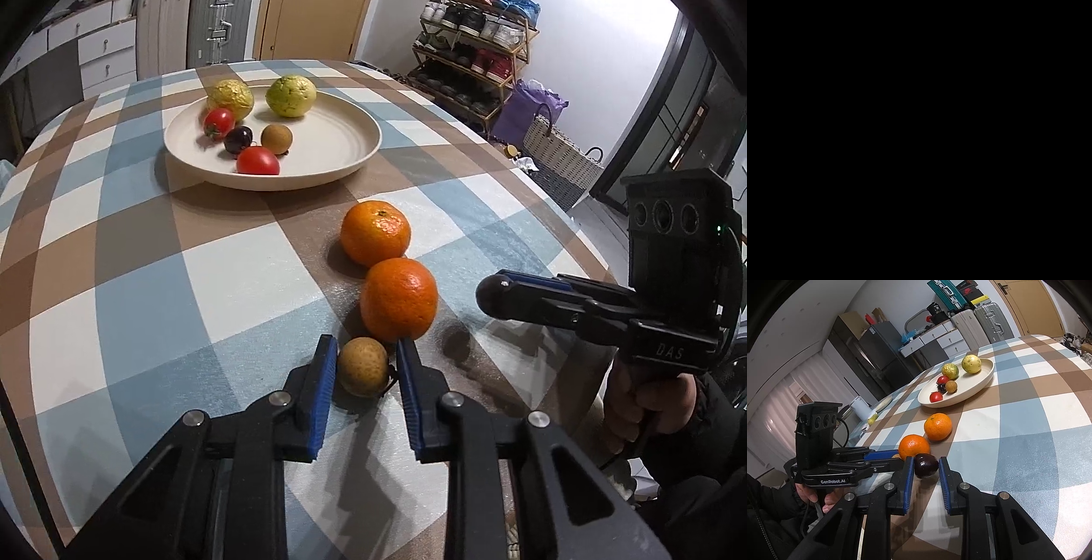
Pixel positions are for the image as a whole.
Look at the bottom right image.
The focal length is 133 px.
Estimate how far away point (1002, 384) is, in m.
0.206
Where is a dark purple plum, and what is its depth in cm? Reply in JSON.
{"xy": [926, 465], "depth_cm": 12.1}
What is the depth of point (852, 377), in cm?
275.9
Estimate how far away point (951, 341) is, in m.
1.484
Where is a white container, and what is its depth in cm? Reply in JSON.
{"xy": [861, 408], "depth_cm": 112.9}
